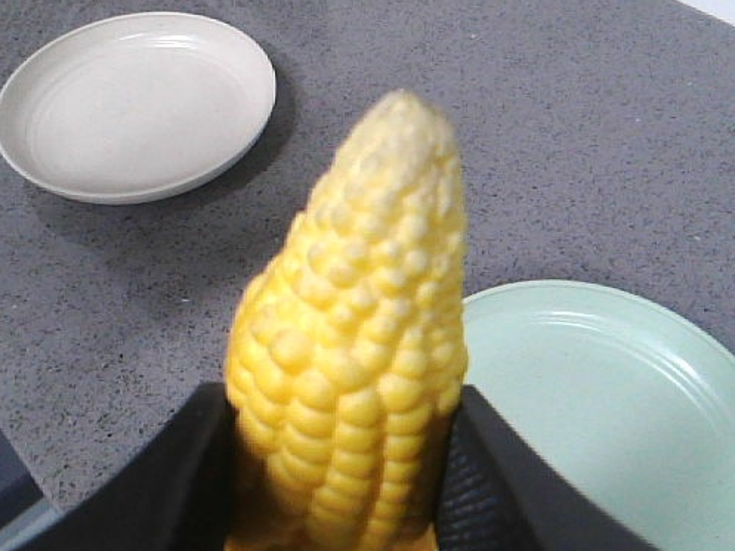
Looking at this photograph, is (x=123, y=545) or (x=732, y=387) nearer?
(x=123, y=545)

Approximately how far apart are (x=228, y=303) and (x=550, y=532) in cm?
37.1

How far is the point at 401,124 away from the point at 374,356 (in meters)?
0.031

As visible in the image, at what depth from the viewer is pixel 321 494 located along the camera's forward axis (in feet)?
0.335

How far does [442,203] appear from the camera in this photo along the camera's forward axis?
9.9cm

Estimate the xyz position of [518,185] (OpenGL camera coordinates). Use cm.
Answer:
(10.2, 6.1, -49.8)

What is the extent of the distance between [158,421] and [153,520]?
12.24 inches

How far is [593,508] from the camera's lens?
0.085 meters

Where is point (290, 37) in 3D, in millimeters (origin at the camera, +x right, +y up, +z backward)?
(-64, 199, -606)

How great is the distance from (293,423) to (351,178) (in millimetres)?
34

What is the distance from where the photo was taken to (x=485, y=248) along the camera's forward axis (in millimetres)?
464

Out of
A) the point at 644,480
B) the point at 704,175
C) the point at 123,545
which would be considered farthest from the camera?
the point at 704,175

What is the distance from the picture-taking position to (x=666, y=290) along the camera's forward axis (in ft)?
1.468

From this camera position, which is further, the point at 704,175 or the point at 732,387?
the point at 704,175

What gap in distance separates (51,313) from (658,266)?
14.76 inches

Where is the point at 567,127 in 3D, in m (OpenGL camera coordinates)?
(0.143, 0.106, -0.530)

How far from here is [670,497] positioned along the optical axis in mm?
368

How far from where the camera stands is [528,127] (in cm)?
53.2

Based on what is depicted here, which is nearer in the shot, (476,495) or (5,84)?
(476,495)

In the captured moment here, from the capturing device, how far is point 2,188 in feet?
1.686

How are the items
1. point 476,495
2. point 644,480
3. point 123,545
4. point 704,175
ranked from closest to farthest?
1. point 123,545
2. point 476,495
3. point 644,480
4. point 704,175

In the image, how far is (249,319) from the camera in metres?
0.106

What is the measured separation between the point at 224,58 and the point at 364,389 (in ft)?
1.715
